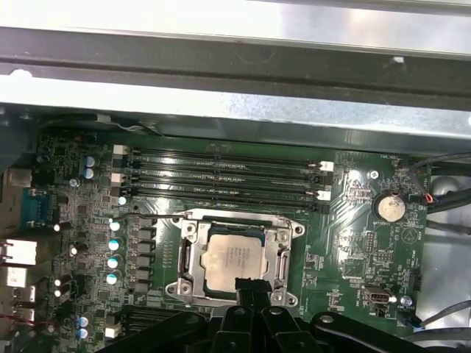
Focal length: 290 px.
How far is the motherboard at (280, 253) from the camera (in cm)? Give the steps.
True size ≈ 28.4 cm
Opposite edges: (61, 241), (420, 262)
Size in the image = √((420 − 61)² + (262 − 241)²) = 360 px
Distance from the camera = focal length × true size / size in the image = 290 × 28.4 / 360 = 22.9 cm
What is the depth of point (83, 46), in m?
0.073
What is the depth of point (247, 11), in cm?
24.2
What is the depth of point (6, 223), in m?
0.207
